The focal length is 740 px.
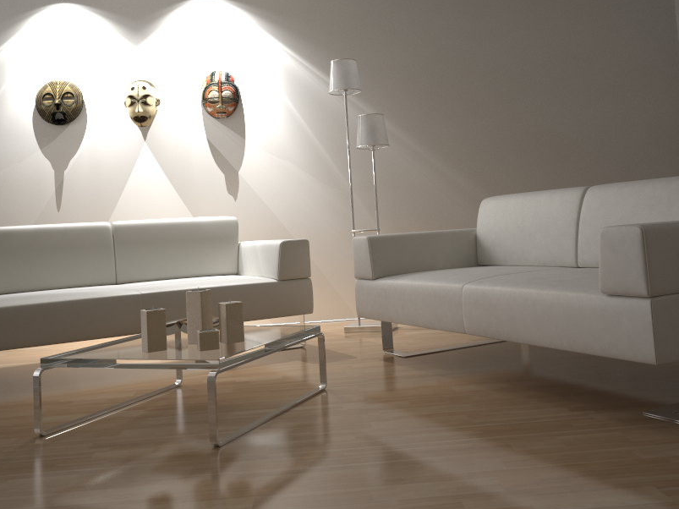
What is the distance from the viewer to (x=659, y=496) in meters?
1.67

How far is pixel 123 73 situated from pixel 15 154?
2.96 ft

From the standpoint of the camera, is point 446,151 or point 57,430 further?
point 446,151

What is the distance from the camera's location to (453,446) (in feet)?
6.97

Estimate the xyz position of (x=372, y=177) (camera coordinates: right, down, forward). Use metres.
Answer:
(0.23, -0.53, 5.09)

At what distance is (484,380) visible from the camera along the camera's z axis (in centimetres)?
295

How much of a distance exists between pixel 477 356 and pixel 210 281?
4.52 ft

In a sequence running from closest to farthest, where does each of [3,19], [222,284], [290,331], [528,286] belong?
[528,286]
[290,331]
[222,284]
[3,19]

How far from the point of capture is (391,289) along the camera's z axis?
333 cm

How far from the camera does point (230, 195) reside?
16.6ft

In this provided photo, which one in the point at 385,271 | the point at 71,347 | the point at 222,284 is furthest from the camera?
the point at 71,347

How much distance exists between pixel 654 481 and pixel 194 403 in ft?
5.55

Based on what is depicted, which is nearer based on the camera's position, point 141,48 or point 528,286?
point 528,286

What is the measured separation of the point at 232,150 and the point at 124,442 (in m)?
2.95

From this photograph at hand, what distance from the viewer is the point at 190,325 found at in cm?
265

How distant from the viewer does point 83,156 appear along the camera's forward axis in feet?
16.5

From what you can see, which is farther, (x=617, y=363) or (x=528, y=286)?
(x=617, y=363)

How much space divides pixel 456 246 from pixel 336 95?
1463 millimetres

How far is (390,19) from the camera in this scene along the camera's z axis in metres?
5.06

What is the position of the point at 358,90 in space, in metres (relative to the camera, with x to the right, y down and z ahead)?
(0.12, -1.03, 4.59)

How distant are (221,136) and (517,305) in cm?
301

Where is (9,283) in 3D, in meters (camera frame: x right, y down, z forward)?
(-1.67, 0.14, 3.84)

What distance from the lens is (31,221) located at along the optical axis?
198 inches
